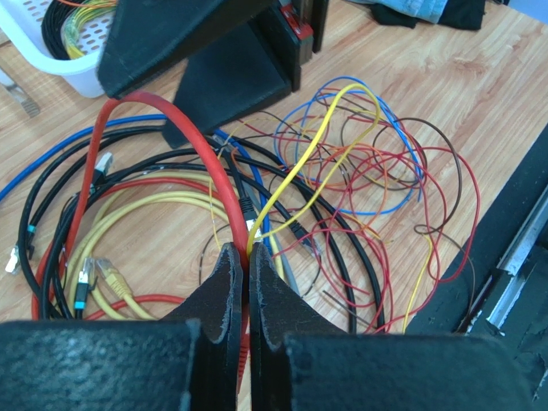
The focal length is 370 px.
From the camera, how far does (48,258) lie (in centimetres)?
29.1

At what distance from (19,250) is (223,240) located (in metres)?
0.18

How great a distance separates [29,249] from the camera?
31.6 cm

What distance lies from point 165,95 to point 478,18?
1.439 ft

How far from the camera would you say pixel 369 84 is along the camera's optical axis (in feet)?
1.51

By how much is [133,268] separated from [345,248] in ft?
0.64

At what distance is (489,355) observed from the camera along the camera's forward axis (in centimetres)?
3.3

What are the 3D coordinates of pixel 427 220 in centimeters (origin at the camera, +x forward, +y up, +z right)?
(37.5, -1.5, 15.1)

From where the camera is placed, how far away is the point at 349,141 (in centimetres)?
41.6

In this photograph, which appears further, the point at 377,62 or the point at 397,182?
the point at 377,62

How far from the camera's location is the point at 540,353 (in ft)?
1.04

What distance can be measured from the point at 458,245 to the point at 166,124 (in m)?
0.30

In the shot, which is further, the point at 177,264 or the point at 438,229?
the point at 438,229

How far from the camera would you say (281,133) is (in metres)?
0.41

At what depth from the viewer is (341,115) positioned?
1.422 ft

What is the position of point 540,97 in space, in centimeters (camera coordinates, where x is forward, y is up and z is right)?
(47.4, 13.2, 32.6)

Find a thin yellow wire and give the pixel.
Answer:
(323, 129)

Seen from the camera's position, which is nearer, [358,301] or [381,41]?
[358,301]

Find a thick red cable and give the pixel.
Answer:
(208, 162)
